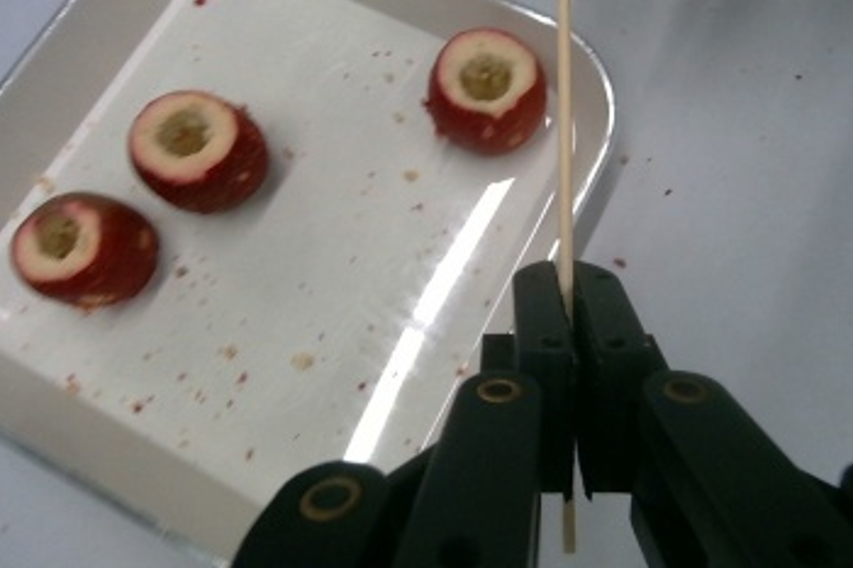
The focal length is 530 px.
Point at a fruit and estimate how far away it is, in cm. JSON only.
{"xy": [196, 145], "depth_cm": 13.3}
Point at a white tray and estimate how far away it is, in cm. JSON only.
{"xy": [281, 362], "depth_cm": 13.6}
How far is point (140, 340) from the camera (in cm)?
13.9
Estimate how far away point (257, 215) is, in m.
0.145
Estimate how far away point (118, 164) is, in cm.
15.0
